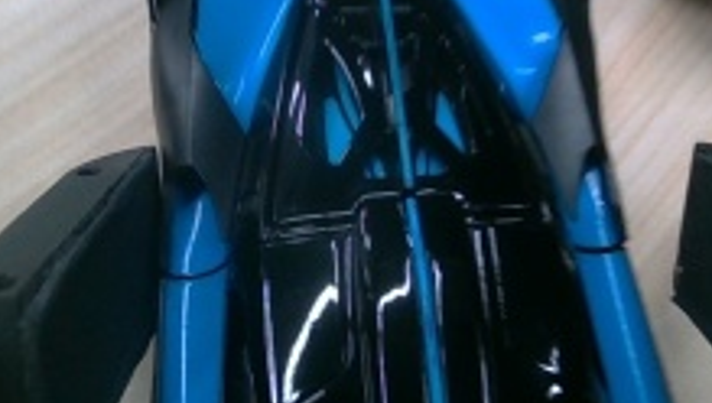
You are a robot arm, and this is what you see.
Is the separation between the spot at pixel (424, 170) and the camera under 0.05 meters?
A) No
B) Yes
A
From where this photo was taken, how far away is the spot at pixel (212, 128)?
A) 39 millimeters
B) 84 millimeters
B
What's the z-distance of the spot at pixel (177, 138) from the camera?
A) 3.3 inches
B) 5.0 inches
A
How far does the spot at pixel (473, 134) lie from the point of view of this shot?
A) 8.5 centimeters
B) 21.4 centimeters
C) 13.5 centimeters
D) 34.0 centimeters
A
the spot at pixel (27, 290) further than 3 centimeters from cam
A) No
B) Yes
B
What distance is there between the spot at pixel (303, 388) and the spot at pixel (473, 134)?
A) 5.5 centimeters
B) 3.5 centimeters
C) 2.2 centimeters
B
